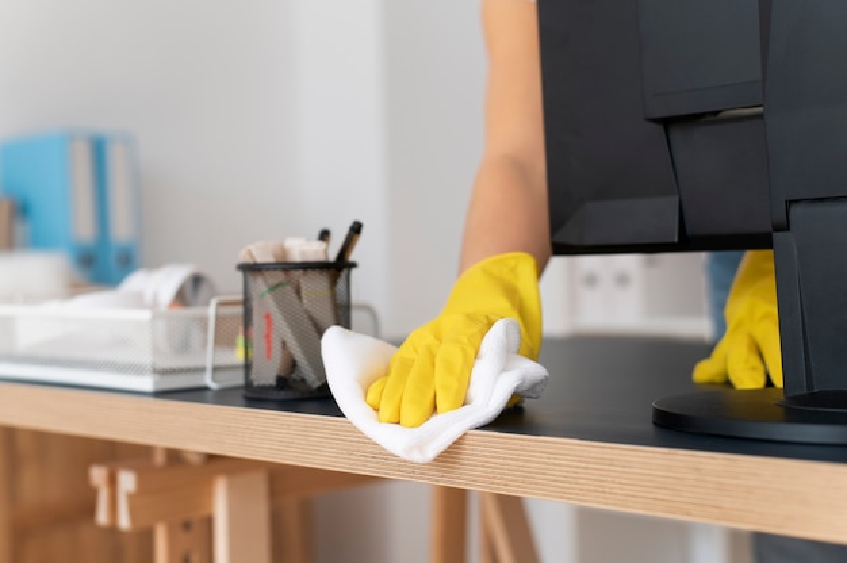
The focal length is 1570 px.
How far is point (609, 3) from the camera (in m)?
1.390
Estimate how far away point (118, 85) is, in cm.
344.5
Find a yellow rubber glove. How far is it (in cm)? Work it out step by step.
Pixel: (459, 340)
Edge pixels: (380, 421), (535, 260)
Size in pixels = sqrt((535 - 380)^2 + (421 - 260)^2) = 223 px
Actual size ≈ 18.6 cm
Distance = focal length * actual size / size in pixels = 1570 * 18.6 / 223 = 131.0 cm
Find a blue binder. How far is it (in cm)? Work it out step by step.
Pixel: (118, 205)
Edge pixels: (115, 133), (119, 282)
Size in pixels = sqrt((119 - 115)^2 + (282 - 133)^2) = 149 px
Actual size ≈ 29.7 cm
Distance = focal length * actual size / size in pixels = 1570 * 29.7 / 149 = 312.9 cm
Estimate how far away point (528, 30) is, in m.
1.737
